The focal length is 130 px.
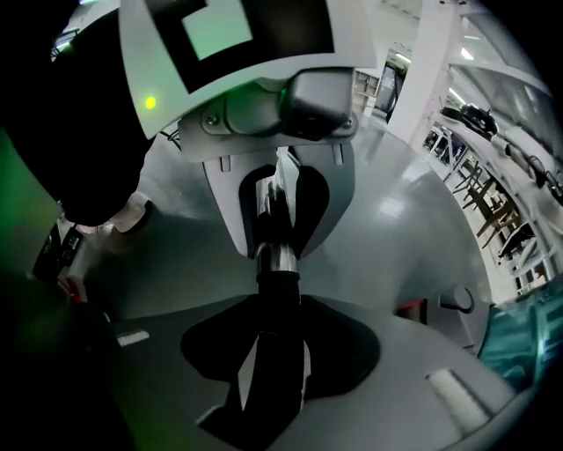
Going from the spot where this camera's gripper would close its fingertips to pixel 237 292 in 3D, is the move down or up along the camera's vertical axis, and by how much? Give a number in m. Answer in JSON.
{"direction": "down", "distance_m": 0.029}

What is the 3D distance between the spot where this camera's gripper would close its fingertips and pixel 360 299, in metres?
0.128

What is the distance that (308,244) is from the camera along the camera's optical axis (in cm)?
12.8

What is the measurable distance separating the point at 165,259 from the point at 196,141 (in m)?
0.194

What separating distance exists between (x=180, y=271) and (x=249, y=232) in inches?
5.55

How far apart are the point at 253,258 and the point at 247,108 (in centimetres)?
12.5

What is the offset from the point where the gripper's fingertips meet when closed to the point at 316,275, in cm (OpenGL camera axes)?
(5.3, -1.0, -6.4)

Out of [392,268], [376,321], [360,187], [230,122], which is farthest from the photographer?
[360,187]

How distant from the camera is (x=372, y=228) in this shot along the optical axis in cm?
21.6

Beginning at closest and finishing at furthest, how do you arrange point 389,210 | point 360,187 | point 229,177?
1. point 229,177
2. point 389,210
3. point 360,187

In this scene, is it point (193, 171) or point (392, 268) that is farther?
point (193, 171)

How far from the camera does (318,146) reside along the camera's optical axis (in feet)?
0.289

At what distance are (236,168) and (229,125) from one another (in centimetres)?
3.4

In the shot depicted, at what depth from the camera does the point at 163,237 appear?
7.63 inches

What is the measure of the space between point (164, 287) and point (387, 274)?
0.336 m

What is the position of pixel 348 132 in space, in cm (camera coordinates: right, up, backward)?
(4.5, 6.3, -7.2)

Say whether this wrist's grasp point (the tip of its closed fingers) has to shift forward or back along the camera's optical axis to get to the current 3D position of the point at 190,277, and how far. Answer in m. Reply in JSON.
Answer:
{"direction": "forward", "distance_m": 0.055}

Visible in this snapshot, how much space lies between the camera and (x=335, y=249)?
0.192m

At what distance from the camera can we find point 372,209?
24.3cm

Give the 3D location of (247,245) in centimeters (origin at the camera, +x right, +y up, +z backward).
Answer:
(-3.2, -1.6, -12.4)

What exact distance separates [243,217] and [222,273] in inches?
4.03

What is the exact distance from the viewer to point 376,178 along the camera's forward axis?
31.1 centimetres

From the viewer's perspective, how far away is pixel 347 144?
0.087m

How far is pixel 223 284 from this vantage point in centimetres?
15.9

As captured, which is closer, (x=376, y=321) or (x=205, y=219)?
(x=376, y=321)

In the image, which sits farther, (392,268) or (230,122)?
(392,268)

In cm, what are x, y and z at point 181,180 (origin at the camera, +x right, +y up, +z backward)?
(-25.7, 12.3, -28.6)
